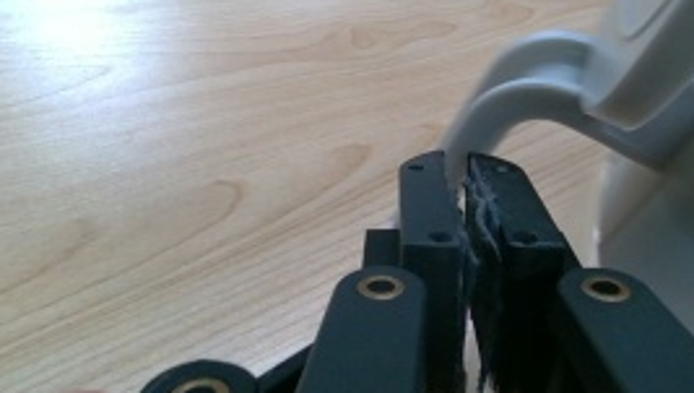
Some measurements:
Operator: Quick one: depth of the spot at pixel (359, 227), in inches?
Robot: Approximately 7.0 inches
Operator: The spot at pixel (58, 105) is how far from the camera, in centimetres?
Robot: Approximately 18.2 centimetres
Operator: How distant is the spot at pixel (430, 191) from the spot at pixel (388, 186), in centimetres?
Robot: Approximately 9.8 centimetres
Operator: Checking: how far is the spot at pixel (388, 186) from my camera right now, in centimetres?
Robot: Approximately 19.4 centimetres
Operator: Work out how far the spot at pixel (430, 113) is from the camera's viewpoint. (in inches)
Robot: Approximately 8.9 inches
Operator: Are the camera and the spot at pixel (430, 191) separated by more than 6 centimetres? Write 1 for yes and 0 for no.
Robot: 1
